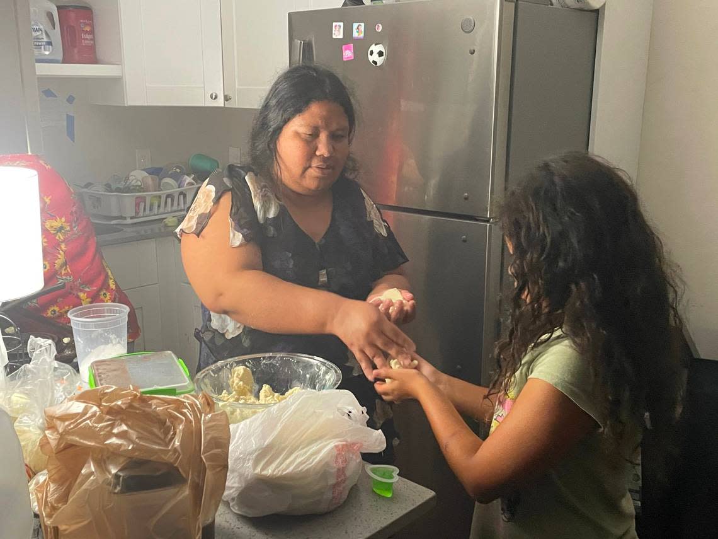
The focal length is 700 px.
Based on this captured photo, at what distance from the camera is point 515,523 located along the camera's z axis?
975mm

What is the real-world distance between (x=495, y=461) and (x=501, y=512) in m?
0.13

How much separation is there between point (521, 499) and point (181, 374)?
491 millimetres

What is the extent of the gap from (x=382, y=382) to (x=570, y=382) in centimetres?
47

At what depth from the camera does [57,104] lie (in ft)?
7.62

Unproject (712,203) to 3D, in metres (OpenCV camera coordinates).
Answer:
(0.93, -0.17, 1.83)

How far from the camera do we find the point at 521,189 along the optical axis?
0.97 metres

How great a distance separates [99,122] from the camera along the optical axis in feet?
7.98

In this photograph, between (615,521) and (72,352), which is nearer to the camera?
(615,521)

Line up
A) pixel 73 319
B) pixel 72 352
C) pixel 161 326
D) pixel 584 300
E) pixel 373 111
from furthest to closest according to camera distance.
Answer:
pixel 161 326, pixel 373 111, pixel 72 352, pixel 73 319, pixel 584 300

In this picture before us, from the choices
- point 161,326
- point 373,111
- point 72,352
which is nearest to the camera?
point 72,352

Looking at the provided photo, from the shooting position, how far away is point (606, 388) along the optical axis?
879 millimetres

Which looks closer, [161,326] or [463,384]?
[463,384]

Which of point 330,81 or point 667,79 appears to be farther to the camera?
point 667,79

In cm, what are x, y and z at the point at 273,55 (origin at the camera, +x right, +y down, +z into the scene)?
(-26, -64, 210)

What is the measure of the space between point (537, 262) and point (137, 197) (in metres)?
1.59

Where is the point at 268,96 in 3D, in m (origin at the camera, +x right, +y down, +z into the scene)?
(-0.19, -0.37, 1.49)

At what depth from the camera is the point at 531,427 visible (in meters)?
0.88

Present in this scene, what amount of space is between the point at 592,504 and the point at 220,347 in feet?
2.49

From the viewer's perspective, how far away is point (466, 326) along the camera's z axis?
1617 mm

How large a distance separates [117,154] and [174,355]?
1.71 m

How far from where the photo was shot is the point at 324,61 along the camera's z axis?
5.70ft

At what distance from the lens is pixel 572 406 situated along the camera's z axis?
2.85 feet
